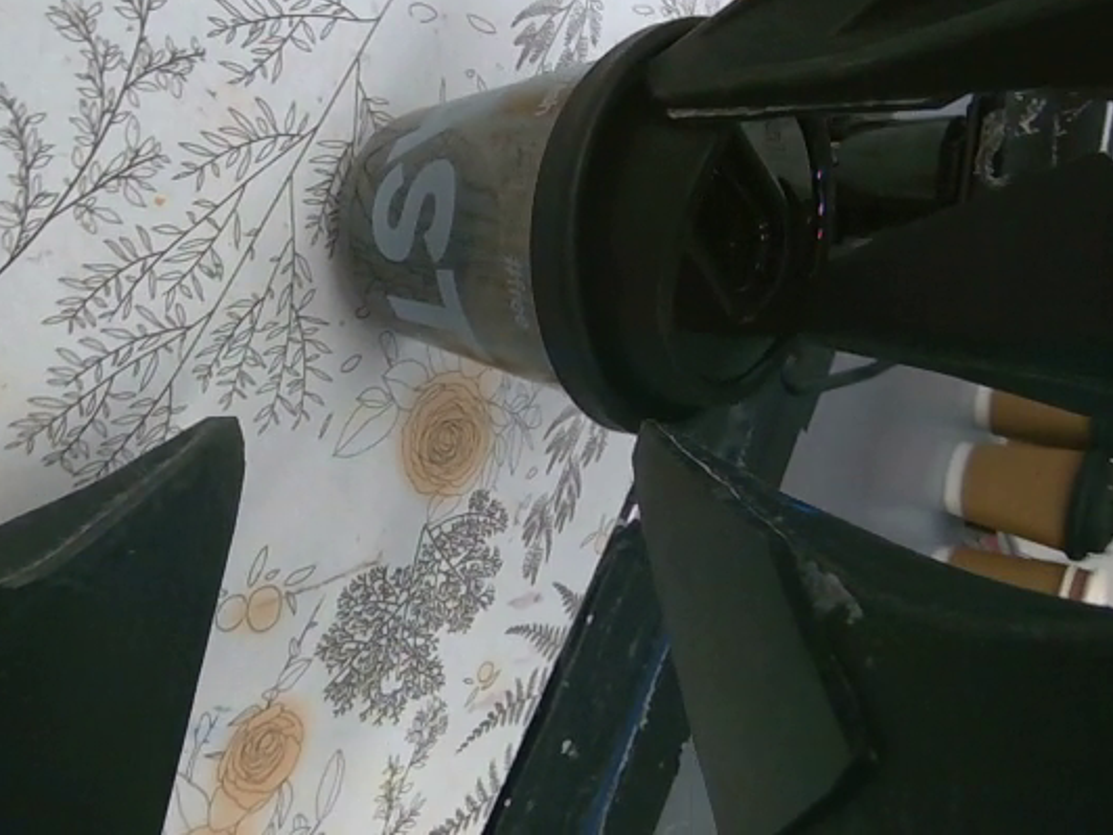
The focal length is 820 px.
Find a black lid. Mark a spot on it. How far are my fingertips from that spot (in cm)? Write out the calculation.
Where the fingertips would meet: at (438, 439), depth ≈ 14.9 cm
Black lid: at (1097, 511), depth ≈ 60.6 cm
Forward = object depth - fingertip depth = 60.6 - 14.9 = 45.7 cm
Right of the fingertips ≈ 48.9 cm
Down from the fingertips ≈ 11.0 cm
Distance = sqrt(forward^2 + right^2 + down^2) = sqrt(45.7^2 + 48.9^2 + 11.0^2) = 67.8 cm
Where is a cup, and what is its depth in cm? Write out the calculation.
Pixel: (1055, 499)
Opposite edges: (1029, 539), (1040, 446)
Size in pixels = sqrt((1040 - 1029)^2 + (539 - 446)^2) = 94 px
Actual size ≈ 7.6 cm
Depth = focal length * actual size / size in pixels = 820 * 7.6 / 94 = 66.3 cm
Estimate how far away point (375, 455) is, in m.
0.25
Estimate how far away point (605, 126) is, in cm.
14.9
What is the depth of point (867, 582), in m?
0.08
